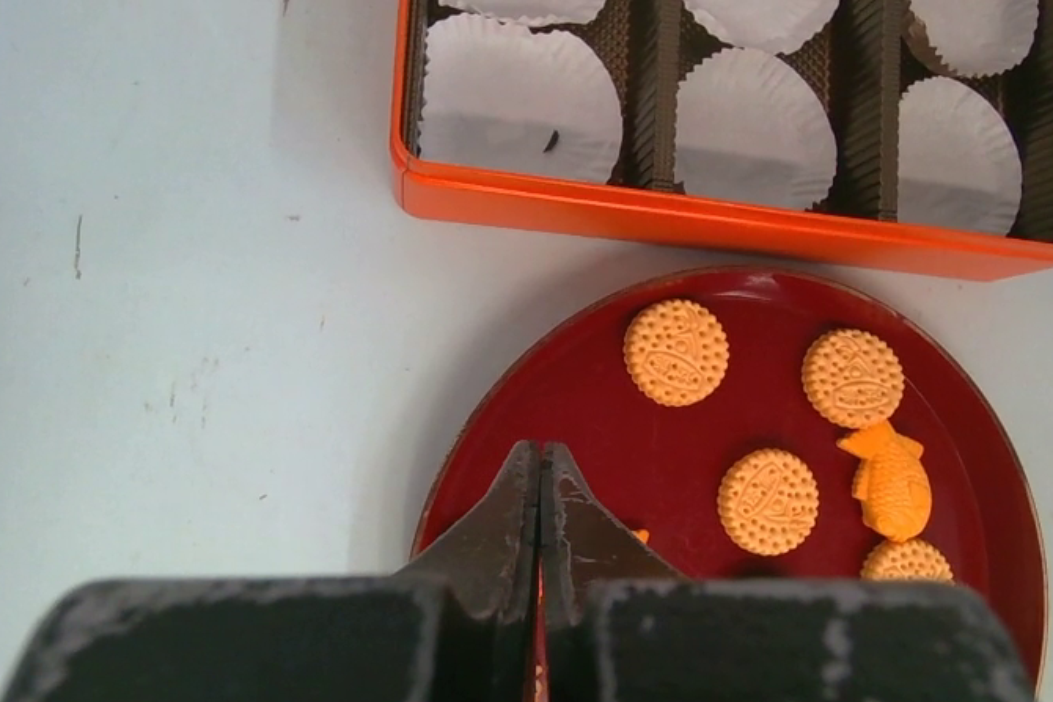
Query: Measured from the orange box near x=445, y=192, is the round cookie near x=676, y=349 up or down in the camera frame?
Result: down
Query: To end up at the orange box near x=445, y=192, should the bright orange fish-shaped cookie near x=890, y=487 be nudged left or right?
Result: left
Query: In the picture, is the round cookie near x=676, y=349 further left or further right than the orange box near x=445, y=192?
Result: right
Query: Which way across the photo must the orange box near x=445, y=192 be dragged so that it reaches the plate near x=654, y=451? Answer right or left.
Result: right
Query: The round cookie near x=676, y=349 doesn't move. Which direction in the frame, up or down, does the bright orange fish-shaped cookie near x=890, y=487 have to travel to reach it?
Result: up
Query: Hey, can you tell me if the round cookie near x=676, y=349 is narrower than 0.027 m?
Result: no
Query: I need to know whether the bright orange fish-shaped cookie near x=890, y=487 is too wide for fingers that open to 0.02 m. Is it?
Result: yes
